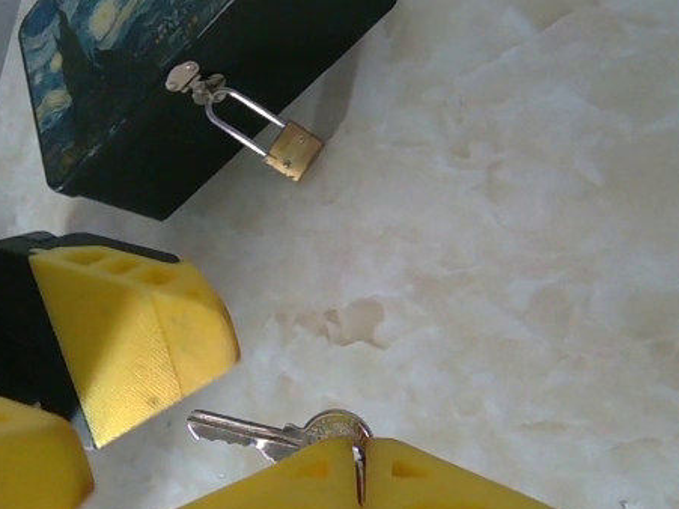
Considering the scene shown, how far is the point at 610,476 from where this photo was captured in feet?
0.799

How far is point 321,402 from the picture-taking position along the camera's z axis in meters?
0.331

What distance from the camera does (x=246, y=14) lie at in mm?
323

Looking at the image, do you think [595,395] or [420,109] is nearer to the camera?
[595,395]

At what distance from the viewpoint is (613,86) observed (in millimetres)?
277

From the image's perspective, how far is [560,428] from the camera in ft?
0.848

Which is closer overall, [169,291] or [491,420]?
[169,291]

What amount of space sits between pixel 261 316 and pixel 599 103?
0.738ft

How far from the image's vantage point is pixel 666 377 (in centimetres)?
24.0

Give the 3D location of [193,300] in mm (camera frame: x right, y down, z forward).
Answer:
(-35, 11, 145)

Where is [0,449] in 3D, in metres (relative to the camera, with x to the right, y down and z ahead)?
(-0.051, 0.030, 0.090)

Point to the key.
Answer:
[249, 435]

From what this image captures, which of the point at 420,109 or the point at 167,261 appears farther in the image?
the point at 420,109

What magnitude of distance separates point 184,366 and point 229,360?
0.53 inches

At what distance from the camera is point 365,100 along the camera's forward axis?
1.180 ft

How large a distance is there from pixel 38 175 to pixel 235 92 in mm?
307

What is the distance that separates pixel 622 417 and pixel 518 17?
20.8 centimetres

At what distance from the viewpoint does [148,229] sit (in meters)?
0.451
